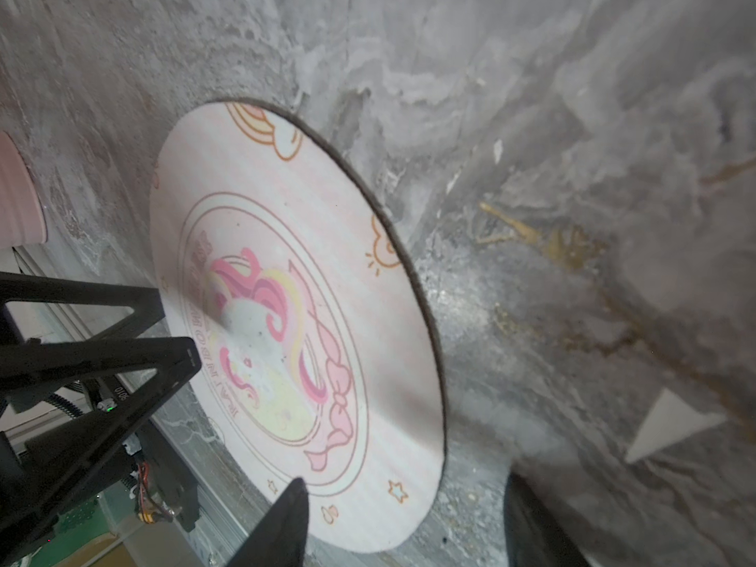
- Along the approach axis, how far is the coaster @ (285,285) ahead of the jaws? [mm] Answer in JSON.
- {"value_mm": 52}
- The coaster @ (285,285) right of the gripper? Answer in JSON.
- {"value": false}
